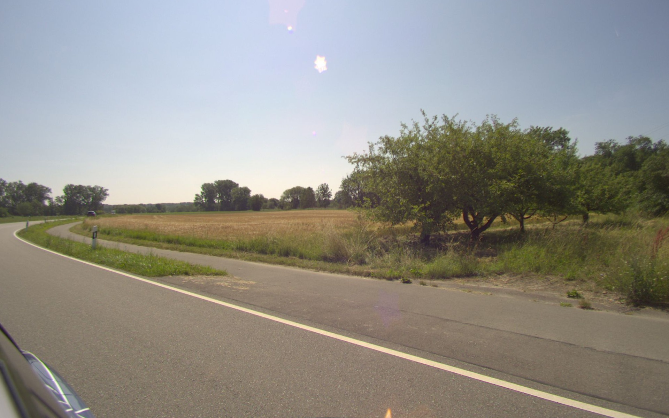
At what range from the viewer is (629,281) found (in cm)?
678

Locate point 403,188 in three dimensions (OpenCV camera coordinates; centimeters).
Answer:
(279, -69, 1312)

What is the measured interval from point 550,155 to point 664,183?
23153 millimetres

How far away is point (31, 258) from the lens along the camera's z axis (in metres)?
12.5

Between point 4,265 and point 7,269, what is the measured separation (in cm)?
113

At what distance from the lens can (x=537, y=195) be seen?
47.4 feet

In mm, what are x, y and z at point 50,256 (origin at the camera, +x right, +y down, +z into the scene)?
(-10347, 1773, 12891)

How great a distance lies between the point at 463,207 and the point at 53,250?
56.9 feet

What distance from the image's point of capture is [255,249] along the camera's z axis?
1365 centimetres

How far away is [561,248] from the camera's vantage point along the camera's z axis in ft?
31.6

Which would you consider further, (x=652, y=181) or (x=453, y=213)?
(x=652, y=181)

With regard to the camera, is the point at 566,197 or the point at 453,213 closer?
the point at 453,213

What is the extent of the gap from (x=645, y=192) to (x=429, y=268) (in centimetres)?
3424

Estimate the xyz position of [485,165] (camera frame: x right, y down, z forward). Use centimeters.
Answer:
(675, -175, 1497)

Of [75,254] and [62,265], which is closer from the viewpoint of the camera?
[62,265]

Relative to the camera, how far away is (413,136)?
14.7 metres

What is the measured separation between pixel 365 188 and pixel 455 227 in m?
4.82

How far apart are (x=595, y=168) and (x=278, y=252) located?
22.0m

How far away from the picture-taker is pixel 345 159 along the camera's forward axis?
49.6ft

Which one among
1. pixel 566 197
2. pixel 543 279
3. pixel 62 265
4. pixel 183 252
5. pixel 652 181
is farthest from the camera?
pixel 652 181

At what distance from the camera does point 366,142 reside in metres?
13.8

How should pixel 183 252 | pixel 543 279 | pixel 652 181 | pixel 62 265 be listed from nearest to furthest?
pixel 543 279 < pixel 62 265 < pixel 183 252 < pixel 652 181

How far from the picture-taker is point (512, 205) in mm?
11870
